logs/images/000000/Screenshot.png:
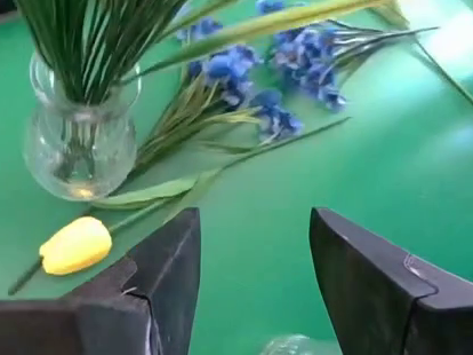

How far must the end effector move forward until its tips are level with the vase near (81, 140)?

Roughly 4.1 inches

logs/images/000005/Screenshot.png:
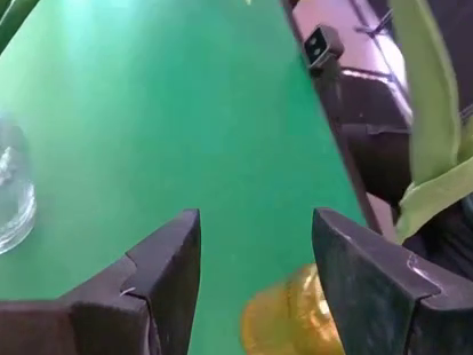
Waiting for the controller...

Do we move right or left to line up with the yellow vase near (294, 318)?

Right

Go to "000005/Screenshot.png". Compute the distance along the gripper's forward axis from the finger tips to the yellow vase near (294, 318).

Roughly 3.6 inches

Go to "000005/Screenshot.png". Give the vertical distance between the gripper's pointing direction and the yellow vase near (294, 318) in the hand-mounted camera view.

Down: 4.7 inches

